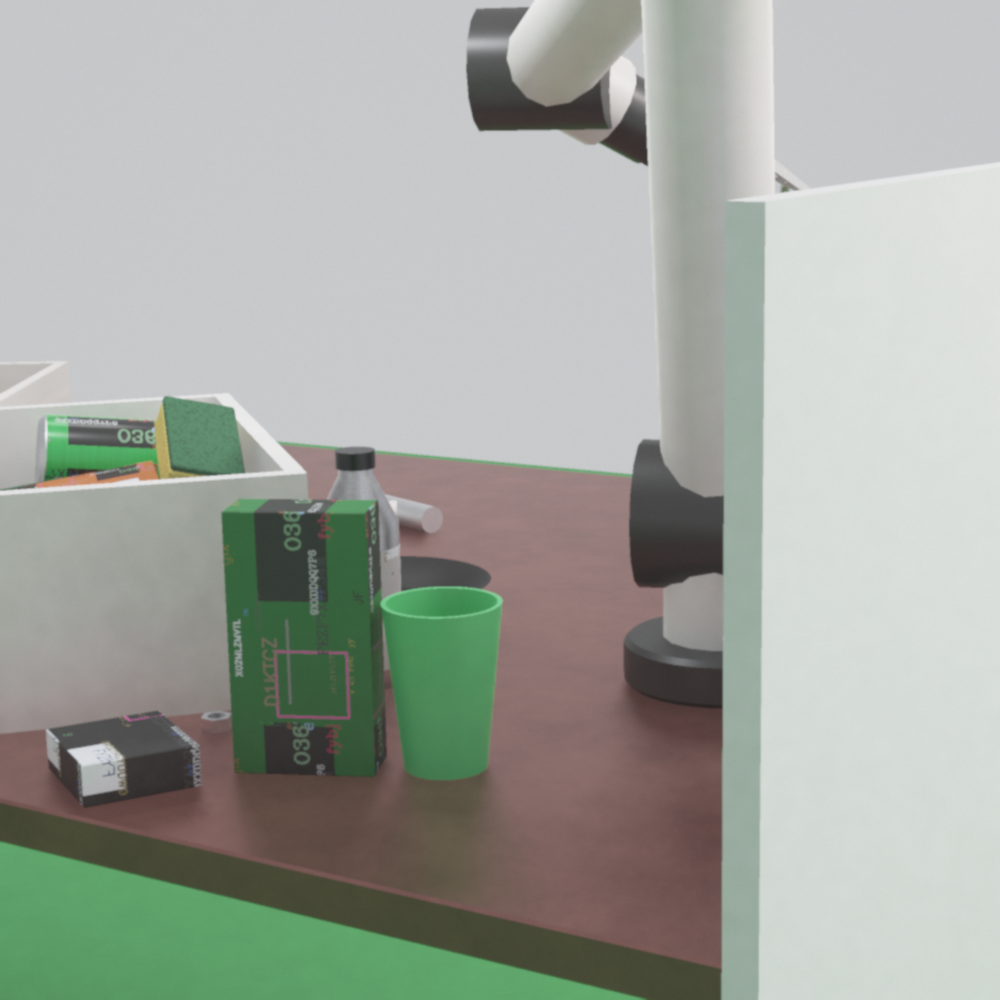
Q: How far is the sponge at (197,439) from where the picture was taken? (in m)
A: Around 1.53 m.
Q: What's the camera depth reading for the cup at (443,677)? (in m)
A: It's 1.23 m away.
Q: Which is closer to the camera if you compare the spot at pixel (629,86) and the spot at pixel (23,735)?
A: The nearer one is the spot at pixel (23,735).
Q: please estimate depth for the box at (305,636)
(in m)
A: Approximately 1.25 m.
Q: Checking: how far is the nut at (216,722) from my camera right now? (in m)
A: It's 1.35 m away.
